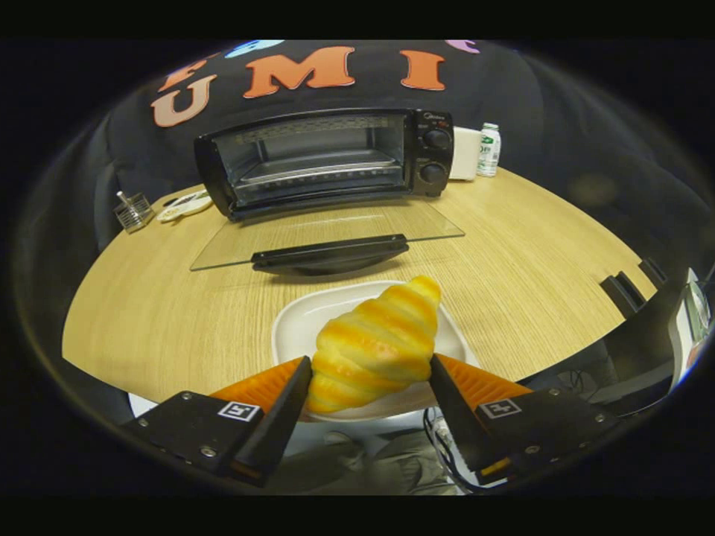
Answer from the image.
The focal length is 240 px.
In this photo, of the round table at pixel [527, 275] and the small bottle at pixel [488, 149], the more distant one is the small bottle.
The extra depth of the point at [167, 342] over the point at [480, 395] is 120 mm.
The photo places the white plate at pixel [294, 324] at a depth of 210 mm.
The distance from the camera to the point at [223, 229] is 361 mm.
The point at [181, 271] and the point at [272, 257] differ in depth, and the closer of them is the point at [272, 257].
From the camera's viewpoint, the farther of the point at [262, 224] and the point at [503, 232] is the point at [262, 224].
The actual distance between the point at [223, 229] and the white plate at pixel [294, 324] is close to 263 mm.
